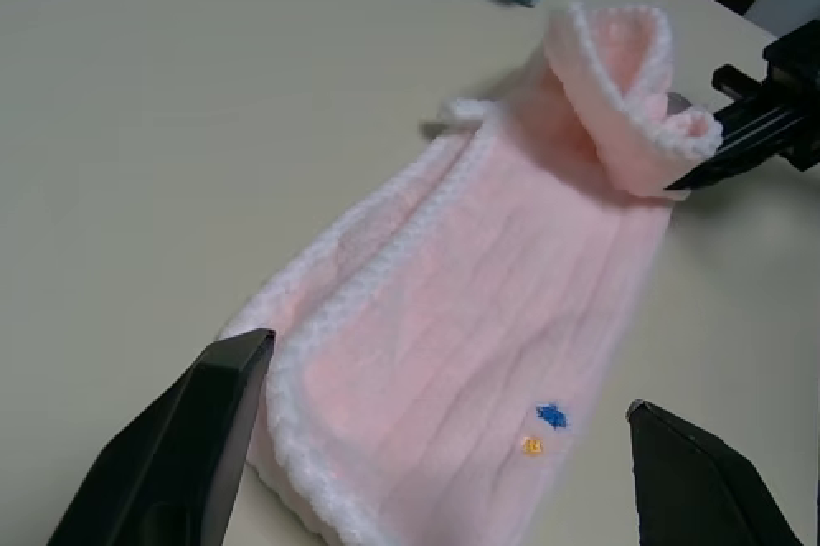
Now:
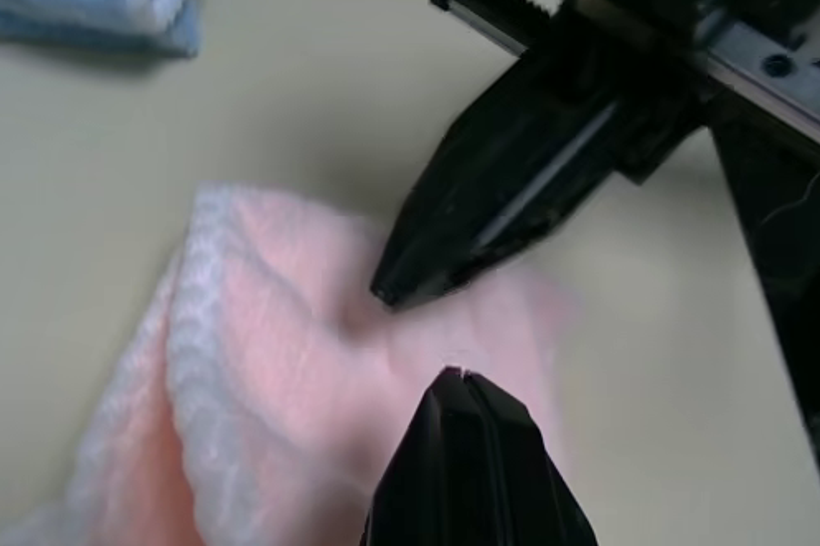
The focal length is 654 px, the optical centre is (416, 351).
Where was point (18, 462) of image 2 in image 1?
[437, 67]
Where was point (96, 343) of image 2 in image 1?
[475, 44]
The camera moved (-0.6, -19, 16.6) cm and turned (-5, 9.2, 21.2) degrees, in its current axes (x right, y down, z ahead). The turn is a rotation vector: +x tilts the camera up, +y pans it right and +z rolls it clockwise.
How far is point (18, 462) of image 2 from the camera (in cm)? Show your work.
Same point in image 1: (437, 67)
Lens distortion: small
Corrected for the turn = (437, 67) rotated by (5, -9.2, -21.2) degrees = (210, 23)
Disparity in y = 23 - 462 = -439 px
Pixels from centre = 23 - 351 = -328 px
Depth = (focal length * move down - pixels from centre * move ahead) / disparity = (654 * (-19) - (-328) * 16.6) / (-439) = (-12426 - (-5444.8)) / (-439) = -6981.2 / (-439) = 15.9 cm
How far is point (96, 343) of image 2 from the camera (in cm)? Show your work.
Same point in image 1: (475, 44)
Lens distortion: small
Corrected for the turn = (475, 44) rotated by (5, -9.2, -21.2) degrees = (239, -13)
Disparity in y = -13 - 343 = -356 px
Pixels from centre = -13 - 351 = -364 px
Depth = (focal length * move down - pixels from centre * move ahead) / disparity = (654 * (-19) - (-364) * 16.6) / (-356) = (-12426 - (-6042.4)) / (-356) = -6383.6 / (-356) = 17.9 cm
